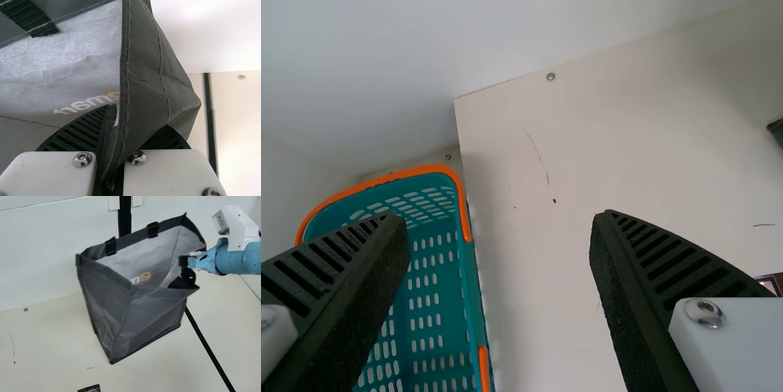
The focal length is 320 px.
Input: i need the depth for the teal basket at pixel [428, 303]
Output: 59.4 centimeters
Input: Distance to pixel [305, 226] exceeds distance to pixel [743, 184] by how much?
Output: 7.9 centimeters
Input: Would you say pixel [451, 238] sits under 30 centimeters away from the camera?
Output: No
